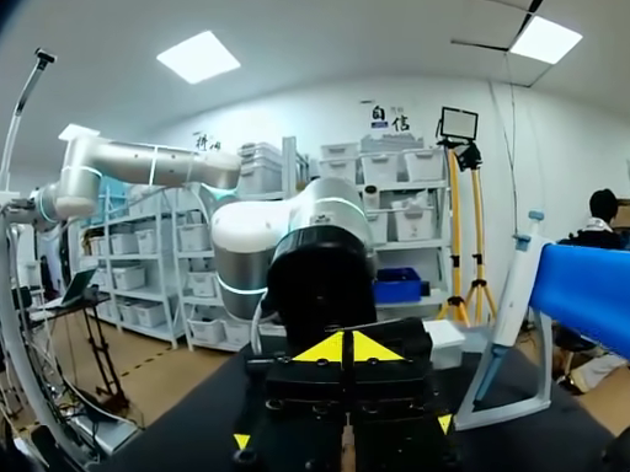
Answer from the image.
Q1. Estimate depth: the surface at (x=422, y=57). Round it. Say it as you would aloud.
A1. one hundred eighty-four centimetres

Q2. Are the camera and the surface at (x=427, y=258) separated by more than 98 centimetres? Answer yes or no.
A2. yes

Q3. Which of the surface at (x=395, y=267) or the surface at (x=206, y=143) is the shorter distance from the camera?
A3. the surface at (x=395, y=267)

Q4. Depth-wise, the surface at (x=177, y=240) or the surface at (x=566, y=262): which comes first?
A4. the surface at (x=566, y=262)

Q5. I want to know how far the surface at (x=572, y=231) is from the camera. Round it. Say it as you would aloud.
A5. one hundred seventy-six centimetres

Q6. Estimate how far the surface at (x=395, y=267) lies from the surface at (x=566, y=262) in the physical scene. Round it. Say it as you would aloud.
A6. two hundred twenty centimetres

